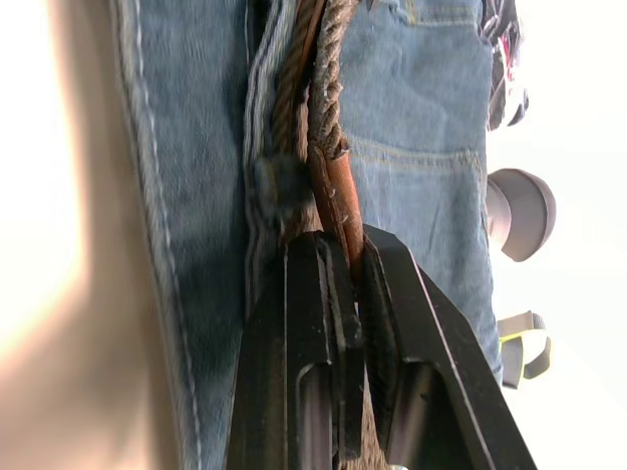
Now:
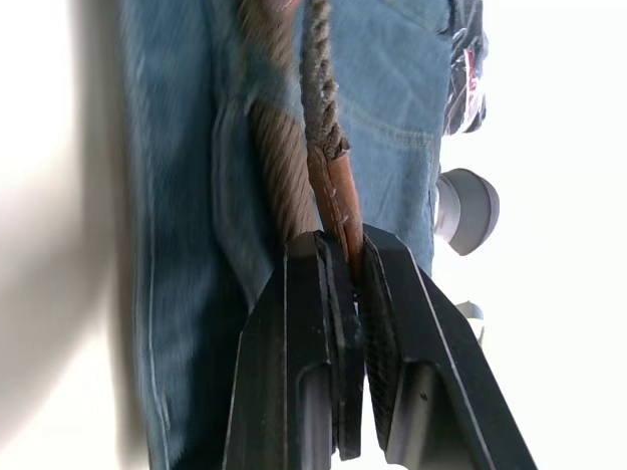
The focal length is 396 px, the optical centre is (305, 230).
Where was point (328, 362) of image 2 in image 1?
on the gripper
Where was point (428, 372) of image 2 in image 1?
on the gripper
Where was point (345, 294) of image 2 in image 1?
on the gripper
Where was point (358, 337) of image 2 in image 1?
on the gripper
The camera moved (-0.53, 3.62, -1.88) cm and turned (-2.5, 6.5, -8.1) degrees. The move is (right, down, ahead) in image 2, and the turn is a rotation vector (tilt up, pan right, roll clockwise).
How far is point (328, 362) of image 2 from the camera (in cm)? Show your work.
In image 1: it moves with the camera, so can't triangulate
Depth ≈ 5.8 cm
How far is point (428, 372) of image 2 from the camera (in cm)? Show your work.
In image 1: it moves with the camera, so can't triangulate
Depth ≈ 5.8 cm
